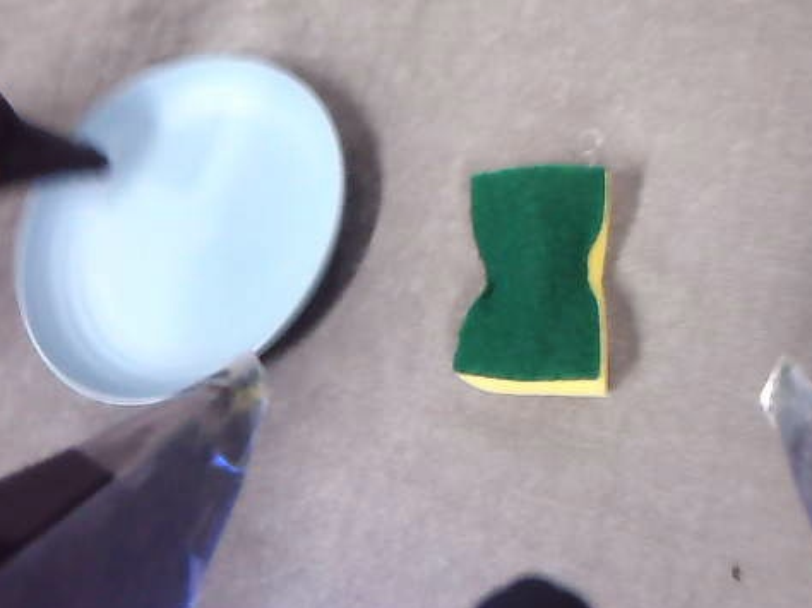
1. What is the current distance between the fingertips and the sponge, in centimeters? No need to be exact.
The sponge lies roughly 21 cm from the fingertips.
